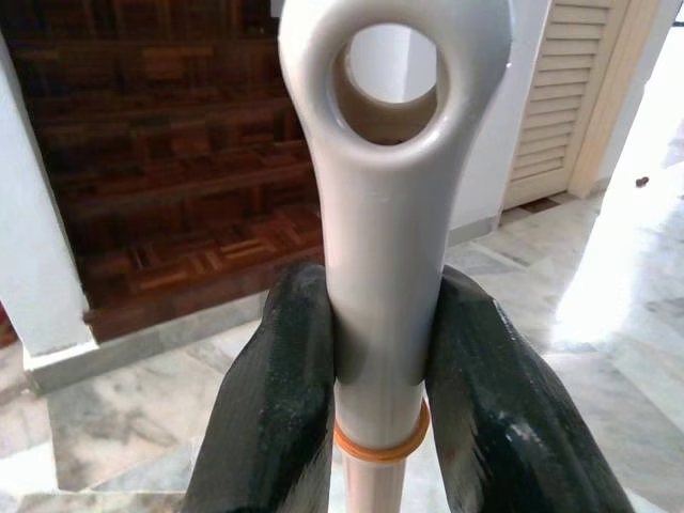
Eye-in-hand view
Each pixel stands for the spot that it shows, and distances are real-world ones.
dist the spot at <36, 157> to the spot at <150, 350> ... 52.3 centimeters
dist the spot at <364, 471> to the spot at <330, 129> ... 9.4 centimeters
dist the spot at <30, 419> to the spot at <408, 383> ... 117.6 centimeters
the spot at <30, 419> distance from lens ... 96.1 centimeters
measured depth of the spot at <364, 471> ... 11.6 centimeters
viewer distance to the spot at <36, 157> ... 84.2 centimeters
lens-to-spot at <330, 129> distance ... 6.0 centimeters
